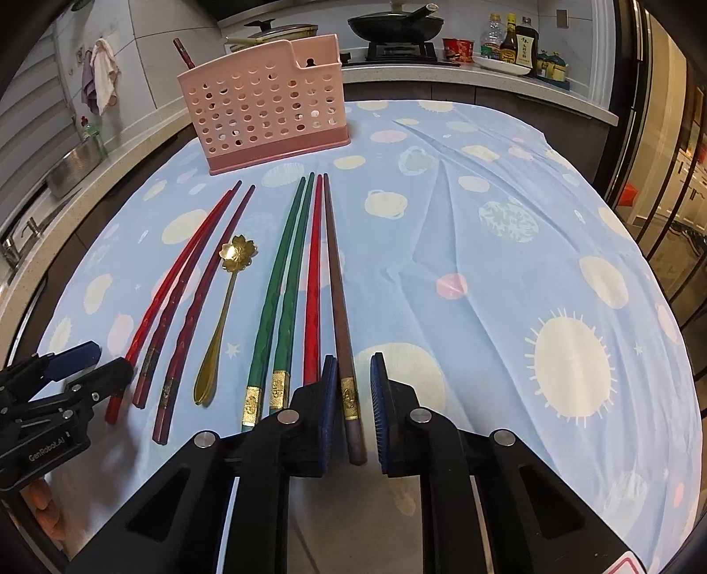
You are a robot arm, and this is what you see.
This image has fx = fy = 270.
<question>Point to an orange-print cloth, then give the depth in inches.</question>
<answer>I can't answer that: there isn't an orange-print cloth in the photo.</answer>
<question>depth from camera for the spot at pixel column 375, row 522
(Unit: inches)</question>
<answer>About 3 inches.</answer>
